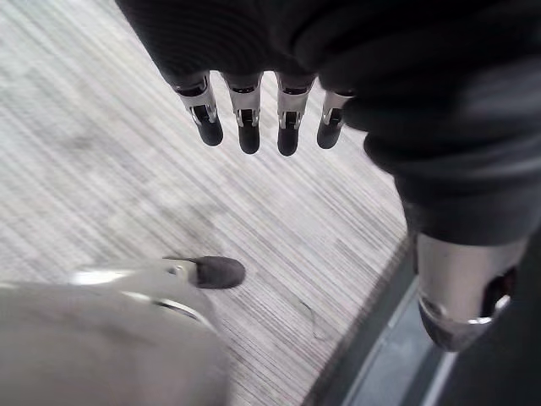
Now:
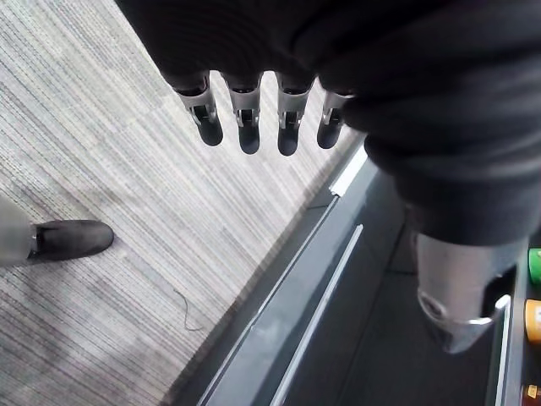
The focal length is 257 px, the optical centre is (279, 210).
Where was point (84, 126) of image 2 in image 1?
[216, 168]
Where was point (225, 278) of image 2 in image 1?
[346, 289]
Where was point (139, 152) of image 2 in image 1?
[257, 180]
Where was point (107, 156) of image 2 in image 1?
[235, 189]
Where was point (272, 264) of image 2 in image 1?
[396, 273]
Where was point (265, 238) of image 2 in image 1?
[383, 246]
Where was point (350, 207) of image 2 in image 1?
hidden
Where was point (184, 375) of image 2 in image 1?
[319, 382]
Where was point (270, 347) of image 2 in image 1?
[406, 365]
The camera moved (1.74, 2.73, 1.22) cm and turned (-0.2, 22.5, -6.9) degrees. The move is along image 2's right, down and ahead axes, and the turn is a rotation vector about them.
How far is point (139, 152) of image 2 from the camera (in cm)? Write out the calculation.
Match in image 1: (257, 180)
Lens distortion: small
Corrected for the turn = (257, 180) rotated by (0.2, -22.5, 6.9) degrees = (151, 166)
Parallax in y = 166 - 152 = 14 px
Pixels from centre = 166 - 210 = -44 px
Depth = (focal length * move down - pixels from centre * move ahead) / parallax = (257 * 2.73 - (-44) * 1.22) / 14 = (701.61 - (-53.68)) / 14 = 755.29 / 14 = 53.9 cm
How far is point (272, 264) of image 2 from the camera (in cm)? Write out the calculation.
Match in image 1: (396, 273)
Lens distortion: small
Corrected for the turn = (396, 273) rotated by (0.2, -22.5, 6.9) degrees = (281, 273)
Parallax in x = 281 - 272 = 9 px, too small to triangulate
Depth ~ 68.0 cm
